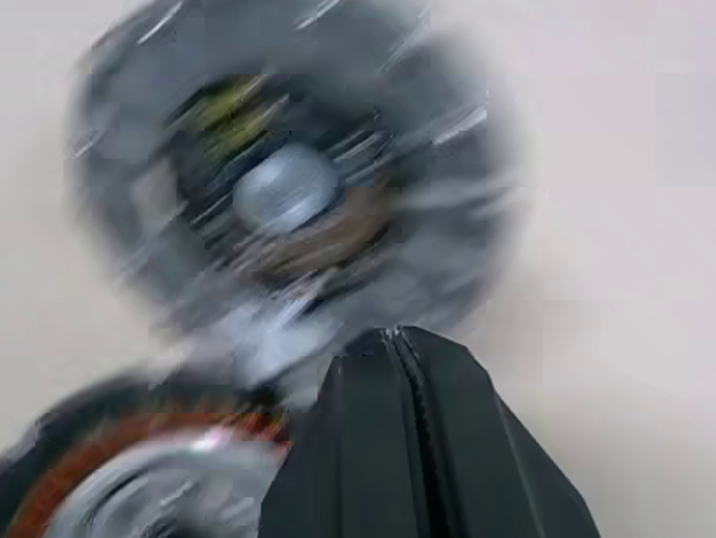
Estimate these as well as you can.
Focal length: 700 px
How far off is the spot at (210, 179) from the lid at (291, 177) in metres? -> 0.02 meters
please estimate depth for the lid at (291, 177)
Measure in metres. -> 0.15 meters
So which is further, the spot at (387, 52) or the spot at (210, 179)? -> the spot at (210, 179)
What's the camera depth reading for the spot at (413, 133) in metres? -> 0.13 meters
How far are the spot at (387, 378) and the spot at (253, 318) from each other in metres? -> 0.09 meters
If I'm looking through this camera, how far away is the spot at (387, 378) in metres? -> 0.08 meters
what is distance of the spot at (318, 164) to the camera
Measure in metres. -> 0.15 meters
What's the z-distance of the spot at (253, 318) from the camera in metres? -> 0.16 meters
